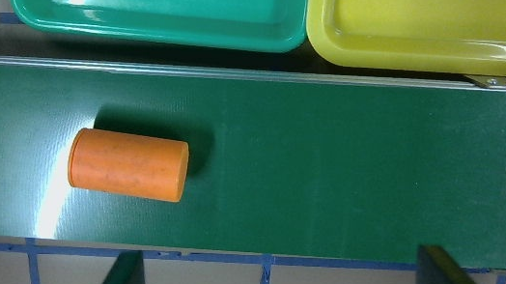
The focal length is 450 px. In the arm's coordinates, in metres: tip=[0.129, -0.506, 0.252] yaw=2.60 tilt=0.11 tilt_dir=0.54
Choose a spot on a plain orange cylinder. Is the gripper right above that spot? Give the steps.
Plain orange cylinder: pixel (131, 164)
Where the gripper would land: (272, 122)
Gap right in the image ~ -0.100 m
Gap up in the image ~ -0.022 m
Image right, in the arm's axes = (cos(yaw), sin(yaw)) = (cos(2.60), sin(2.60)) = (-0.857, 0.516)
Image up, in the arm's axes = (-sin(yaw), cos(yaw)) = (-0.516, -0.857)
Move = gap right * image right + gap up * image up = -0.100 * (-0.857, 0.516) + (-0.022) * (-0.516, -0.857) = (0.097, -0.033) m
Goal = tip + move = (0.129, -0.506) + (0.097, -0.033) = (0.226, -0.539) m
Length of the move = sqrt(0.097**2 + (-0.033)**2) = 0.102 m
Lined up (within 0.02 m)? 0.102 >= 0.02, so no
